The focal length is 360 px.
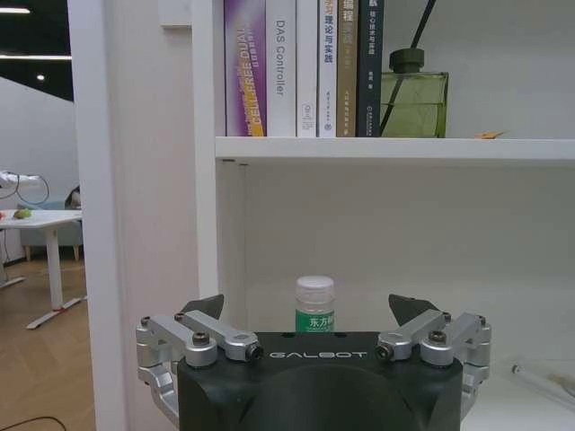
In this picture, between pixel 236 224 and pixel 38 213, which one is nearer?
pixel 236 224

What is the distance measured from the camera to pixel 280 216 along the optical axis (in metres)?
0.565

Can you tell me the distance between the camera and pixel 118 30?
53.8 cm

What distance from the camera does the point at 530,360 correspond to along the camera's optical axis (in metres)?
0.588

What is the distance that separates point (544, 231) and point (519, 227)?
0.140 ft

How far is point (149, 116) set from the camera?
1.821 feet

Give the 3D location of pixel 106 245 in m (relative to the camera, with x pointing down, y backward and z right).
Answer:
(0.041, -0.569, -0.294)

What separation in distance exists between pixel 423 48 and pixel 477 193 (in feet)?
0.793

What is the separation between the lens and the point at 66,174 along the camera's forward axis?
446.9 cm

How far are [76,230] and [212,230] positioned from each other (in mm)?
4567

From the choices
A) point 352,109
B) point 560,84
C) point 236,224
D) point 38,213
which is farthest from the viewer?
point 38,213

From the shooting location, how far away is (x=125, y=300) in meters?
0.593

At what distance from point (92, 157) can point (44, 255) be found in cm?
487.9

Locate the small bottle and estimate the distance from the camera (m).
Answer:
(314, 306), 0.353 m

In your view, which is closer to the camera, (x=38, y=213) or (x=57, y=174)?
(x=38, y=213)

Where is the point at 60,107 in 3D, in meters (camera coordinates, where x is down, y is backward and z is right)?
(-1.430, -4.440, -2.877)

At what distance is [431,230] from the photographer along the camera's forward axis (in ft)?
1.870

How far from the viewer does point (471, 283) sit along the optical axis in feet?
1.906
